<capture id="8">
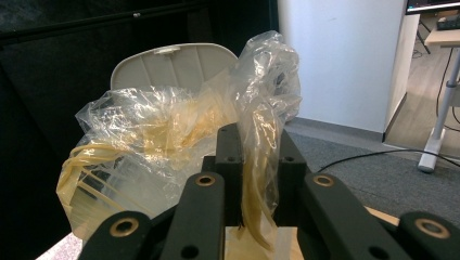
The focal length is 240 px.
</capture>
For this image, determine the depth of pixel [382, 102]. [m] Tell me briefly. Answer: 1.5 m.
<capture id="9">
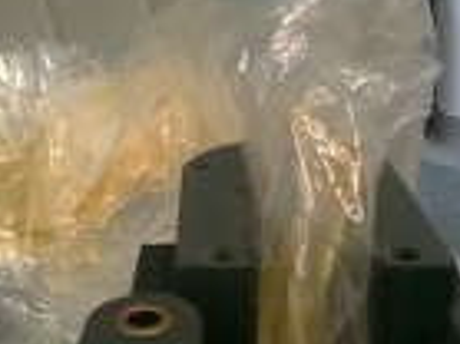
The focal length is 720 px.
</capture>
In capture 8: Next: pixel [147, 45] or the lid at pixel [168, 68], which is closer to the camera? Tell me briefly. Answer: The nearer one is the lid at pixel [168, 68].
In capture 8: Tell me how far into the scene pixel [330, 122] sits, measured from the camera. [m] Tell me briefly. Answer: It's about 1.8 m away.
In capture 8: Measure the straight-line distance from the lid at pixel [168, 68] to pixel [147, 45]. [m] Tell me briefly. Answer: Estimated: 1.0 m.
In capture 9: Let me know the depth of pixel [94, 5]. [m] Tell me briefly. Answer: Roughly 0.2 m from the viewpoint.
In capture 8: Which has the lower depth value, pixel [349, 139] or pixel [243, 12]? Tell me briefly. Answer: Pixel [243, 12].
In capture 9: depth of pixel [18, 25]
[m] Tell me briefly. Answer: 0.2 m from the camera.
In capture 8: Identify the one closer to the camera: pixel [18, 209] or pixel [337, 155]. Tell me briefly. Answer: Looks like pixel [18, 209].
